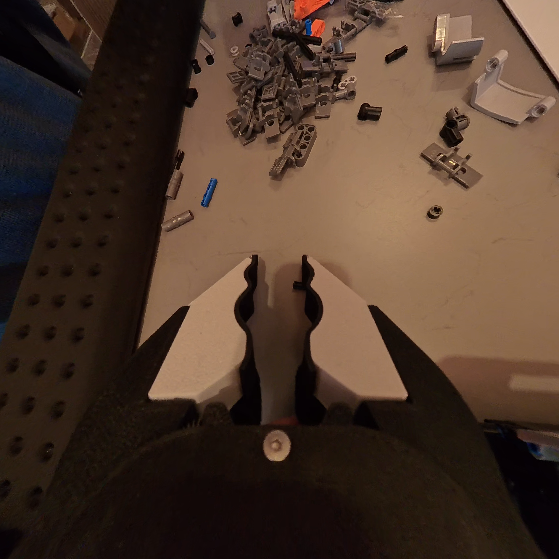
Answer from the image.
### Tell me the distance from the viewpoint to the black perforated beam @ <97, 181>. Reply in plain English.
About 186 mm from the camera.

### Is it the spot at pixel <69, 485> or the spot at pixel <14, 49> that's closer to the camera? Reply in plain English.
The closer one is the spot at pixel <69, 485>.

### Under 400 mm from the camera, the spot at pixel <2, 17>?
Yes.

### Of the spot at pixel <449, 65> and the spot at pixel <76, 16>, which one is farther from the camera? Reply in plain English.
That would be the spot at pixel <76, 16>.

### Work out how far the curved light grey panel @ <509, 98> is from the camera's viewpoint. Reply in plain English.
158 mm or so.

